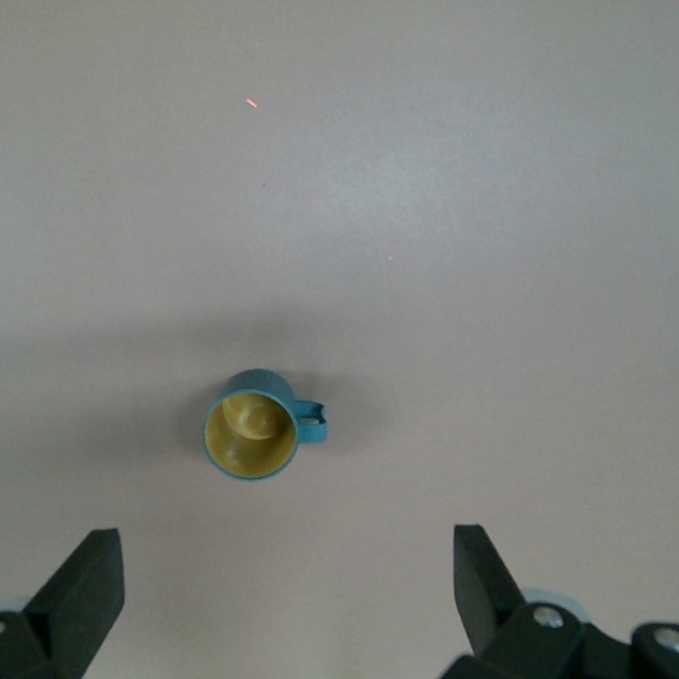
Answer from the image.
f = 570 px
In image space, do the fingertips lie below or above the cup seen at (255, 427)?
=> below
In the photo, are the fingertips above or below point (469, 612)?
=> above
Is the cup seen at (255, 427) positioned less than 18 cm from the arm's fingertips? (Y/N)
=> N
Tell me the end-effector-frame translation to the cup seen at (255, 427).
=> left 5.6 cm, down 8.4 cm, forward 40.0 cm
